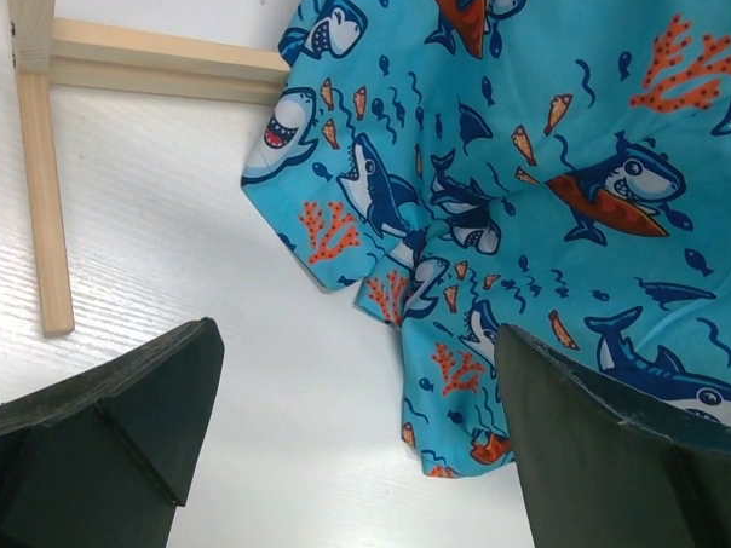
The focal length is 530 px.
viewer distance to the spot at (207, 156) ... 316 millimetres.
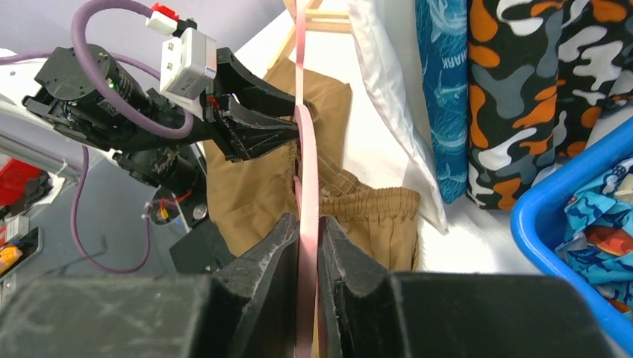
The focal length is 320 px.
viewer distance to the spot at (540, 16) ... 201 millimetres.
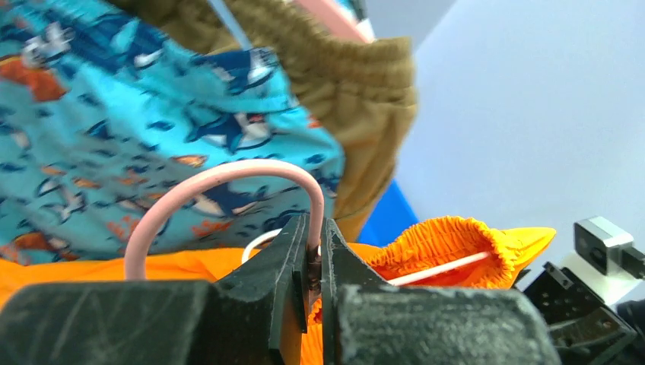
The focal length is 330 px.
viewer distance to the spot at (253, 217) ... 286 millimetres.
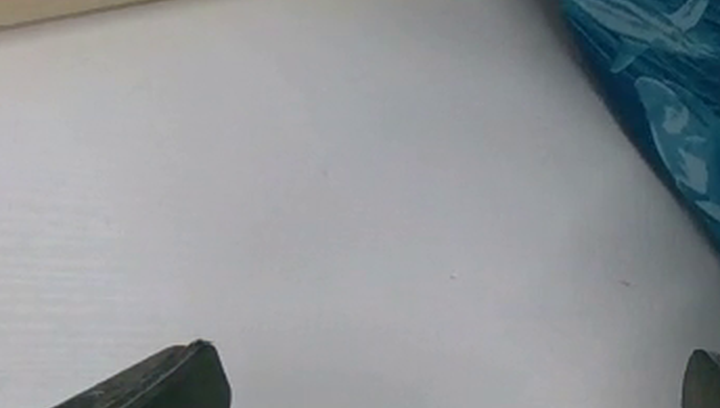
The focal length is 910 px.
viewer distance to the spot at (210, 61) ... 393 millimetres.
